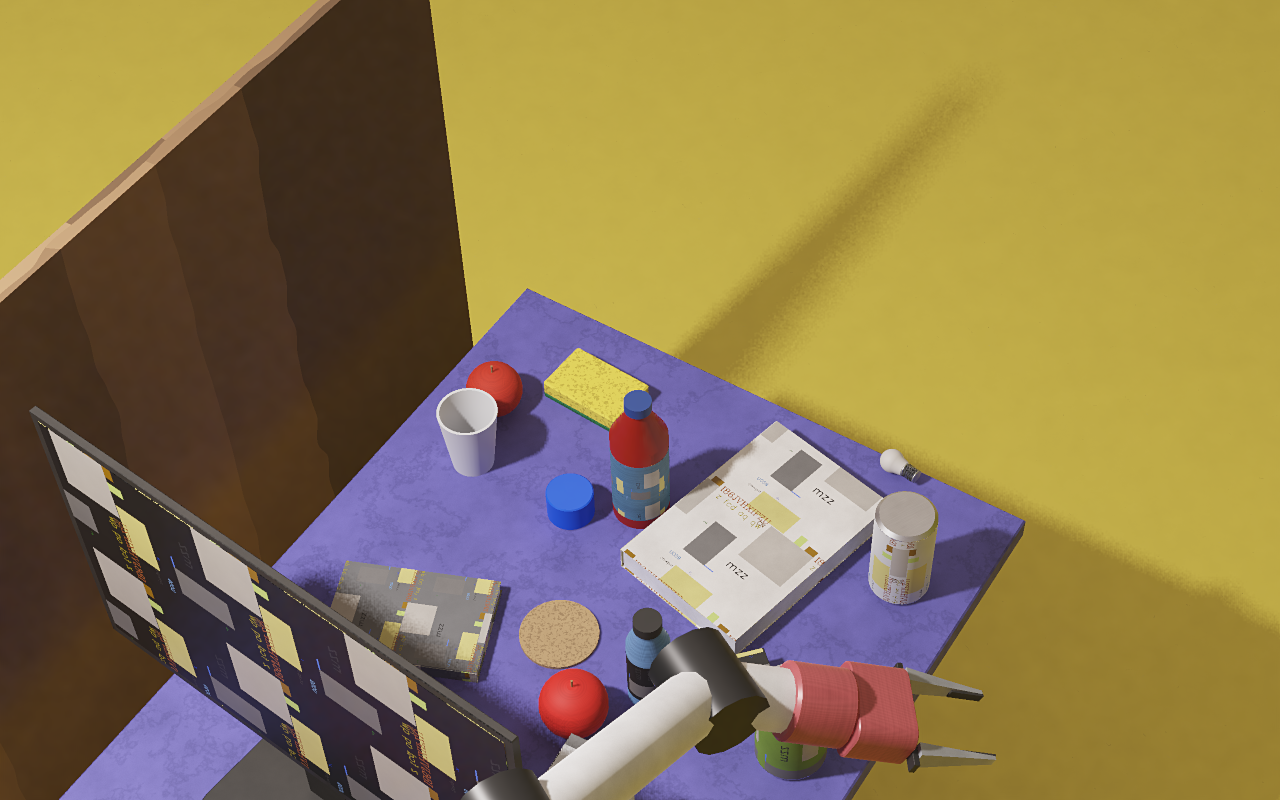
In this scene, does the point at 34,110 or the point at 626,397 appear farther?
the point at 34,110

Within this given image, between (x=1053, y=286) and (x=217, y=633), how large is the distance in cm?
181.3

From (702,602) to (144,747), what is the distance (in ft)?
1.960

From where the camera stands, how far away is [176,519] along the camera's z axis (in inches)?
71.06

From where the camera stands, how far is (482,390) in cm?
237.5

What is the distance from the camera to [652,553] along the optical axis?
2.247m

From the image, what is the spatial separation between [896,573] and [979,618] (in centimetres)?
79.3

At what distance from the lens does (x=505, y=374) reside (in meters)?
2.382

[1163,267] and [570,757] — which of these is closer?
[570,757]

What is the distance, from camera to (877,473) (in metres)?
2.351

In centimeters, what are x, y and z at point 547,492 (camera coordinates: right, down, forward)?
(-10.2, 10.2, 229.8)

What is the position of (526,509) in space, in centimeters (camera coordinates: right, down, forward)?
(-12.7, 12.3, 233.0)

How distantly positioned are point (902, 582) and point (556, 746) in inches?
15.87

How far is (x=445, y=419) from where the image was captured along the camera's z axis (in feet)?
7.658

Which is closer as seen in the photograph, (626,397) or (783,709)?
(783,709)

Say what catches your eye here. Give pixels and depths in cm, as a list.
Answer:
- book (754, 536): 225.9 cm
- bottle (639, 462): 221.7 cm

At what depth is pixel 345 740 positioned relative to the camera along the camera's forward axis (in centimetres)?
189.4

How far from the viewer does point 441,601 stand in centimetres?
223.1
